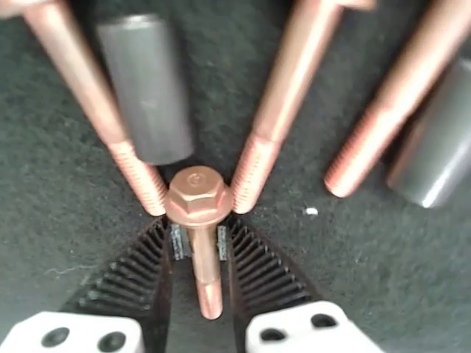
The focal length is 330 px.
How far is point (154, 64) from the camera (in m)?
0.077
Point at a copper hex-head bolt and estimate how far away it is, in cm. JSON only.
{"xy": [442, 31], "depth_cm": 7.3}
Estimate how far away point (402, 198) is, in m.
0.113
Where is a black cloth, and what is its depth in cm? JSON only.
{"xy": [390, 259], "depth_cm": 13.4}
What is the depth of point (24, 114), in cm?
10.3
